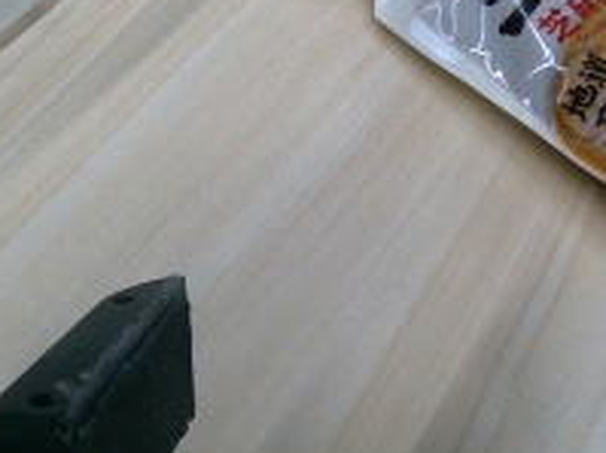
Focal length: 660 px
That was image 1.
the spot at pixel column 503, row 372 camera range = 137 mm
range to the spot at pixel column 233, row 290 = 147 mm
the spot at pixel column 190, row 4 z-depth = 187 mm
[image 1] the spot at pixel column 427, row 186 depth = 160 mm
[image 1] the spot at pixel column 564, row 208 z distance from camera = 157 mm
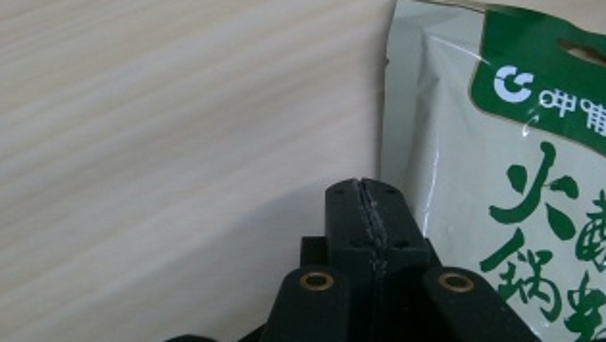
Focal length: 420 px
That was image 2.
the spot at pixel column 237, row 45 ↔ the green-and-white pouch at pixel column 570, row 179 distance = 110 mm
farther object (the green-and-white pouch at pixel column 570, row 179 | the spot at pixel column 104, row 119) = The spot at pixel column 104, row 119
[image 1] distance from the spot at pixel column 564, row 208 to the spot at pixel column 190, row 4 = 113 mm
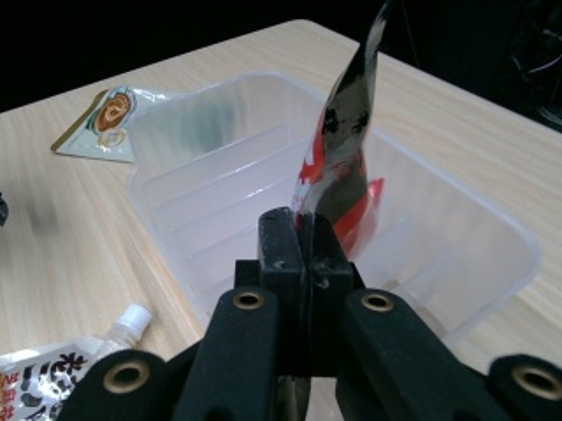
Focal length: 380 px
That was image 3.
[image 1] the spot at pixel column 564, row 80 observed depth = 157 mm
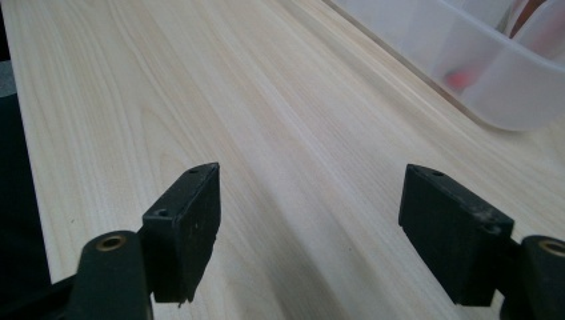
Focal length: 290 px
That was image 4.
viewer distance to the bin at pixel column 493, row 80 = 135 mm
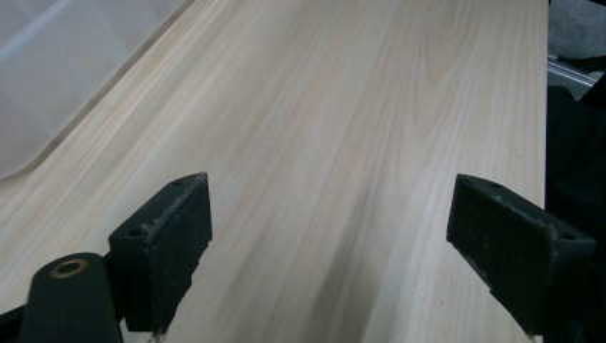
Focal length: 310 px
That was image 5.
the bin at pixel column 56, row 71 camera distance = 123 mm
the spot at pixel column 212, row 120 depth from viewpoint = 158 mm
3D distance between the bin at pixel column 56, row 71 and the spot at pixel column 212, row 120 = 65 mm
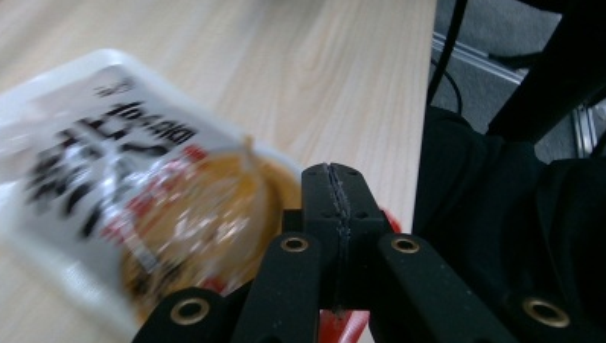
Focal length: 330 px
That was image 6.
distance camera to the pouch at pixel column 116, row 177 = 116 mm
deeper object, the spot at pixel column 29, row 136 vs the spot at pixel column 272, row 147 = The spot at pixel column 272, row 147
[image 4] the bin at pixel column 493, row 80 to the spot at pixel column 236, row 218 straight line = 139 mm
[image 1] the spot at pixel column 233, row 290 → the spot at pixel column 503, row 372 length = 62 mm
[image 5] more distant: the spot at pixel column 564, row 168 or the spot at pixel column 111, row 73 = The spot at pixel column 564, row 168
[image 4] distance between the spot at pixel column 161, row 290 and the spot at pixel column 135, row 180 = 106 mm
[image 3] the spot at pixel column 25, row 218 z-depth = 323 mm
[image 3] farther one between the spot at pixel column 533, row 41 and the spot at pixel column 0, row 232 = The spot at pixel column 533, row 41
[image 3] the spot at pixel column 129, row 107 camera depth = 415 mm
